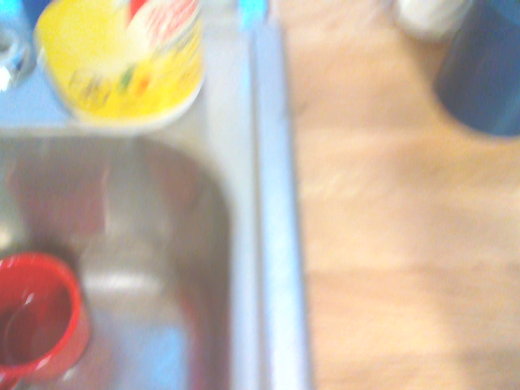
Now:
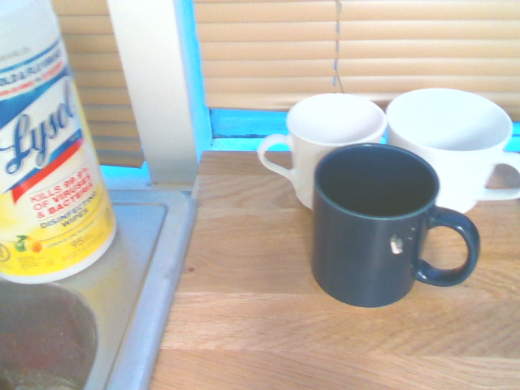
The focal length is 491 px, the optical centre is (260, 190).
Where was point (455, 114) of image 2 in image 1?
out of view
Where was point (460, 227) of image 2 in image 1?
out of view
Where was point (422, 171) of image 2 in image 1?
out of view
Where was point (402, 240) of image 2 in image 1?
out of view
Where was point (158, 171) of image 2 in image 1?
out of view
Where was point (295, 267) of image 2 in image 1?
[418, 101]
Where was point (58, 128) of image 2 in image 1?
out of view
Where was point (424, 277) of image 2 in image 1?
out of view
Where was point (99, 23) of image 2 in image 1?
out of view
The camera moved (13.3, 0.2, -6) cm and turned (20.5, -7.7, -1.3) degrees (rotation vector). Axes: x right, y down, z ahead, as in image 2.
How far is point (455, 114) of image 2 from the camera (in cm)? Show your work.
Same point in image 1: out of view, so can't triangulate
Depth by eye ≈ 45.8 cm
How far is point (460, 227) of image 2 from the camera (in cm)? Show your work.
Same point in image 1: out of view, so can't triangulate
Depth by eye ≈ 32.4 cm
